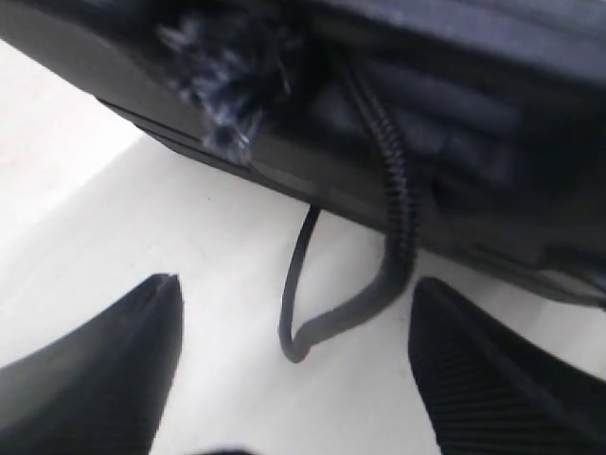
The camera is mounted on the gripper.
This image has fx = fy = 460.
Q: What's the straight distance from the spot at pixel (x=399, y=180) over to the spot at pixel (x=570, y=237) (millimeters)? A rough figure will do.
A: Around 59mm
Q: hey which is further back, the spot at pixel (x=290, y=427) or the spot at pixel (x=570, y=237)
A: The spot at pixel (x=290, y=427)
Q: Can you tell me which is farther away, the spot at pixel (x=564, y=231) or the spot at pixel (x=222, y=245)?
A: The spot at pixel (x=222, y=245)
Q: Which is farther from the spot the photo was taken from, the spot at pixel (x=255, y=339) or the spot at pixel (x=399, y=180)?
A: The spot at pixel (x=255, y=339)
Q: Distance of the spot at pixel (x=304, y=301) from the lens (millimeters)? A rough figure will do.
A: Around 296mm
